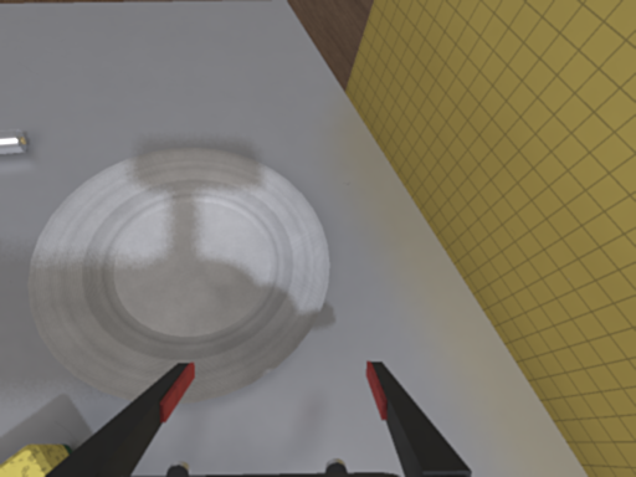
<question>Is it the point at (620,367) or the plate near (179,273) that's farther from the camera?</question>
<answer>Of the two, the point at (620,367) and the plate near (179,273), the farther is the point at (620,367).</answer>
<question>Not the pixel distance, the real one: how far is the point at (398,160) from the plate near (179,273)? Round it.</question>
<answer>From the point at (398,160) to the plate near (179,273) it is 37 centimetres.</answer>
<question>I'm trying to figure out if the point at (239,201) or the point at (398,160) is closer to the camera. Which?</question>
<answer>In the depth comparison of the point at (239,201) and the point at (398,160), the closer one is the point at (239,201).</answer>
<question>the camera and the point at (281,424) less than 29 centimetres apart?</question>
<answer>Yes.</answer>
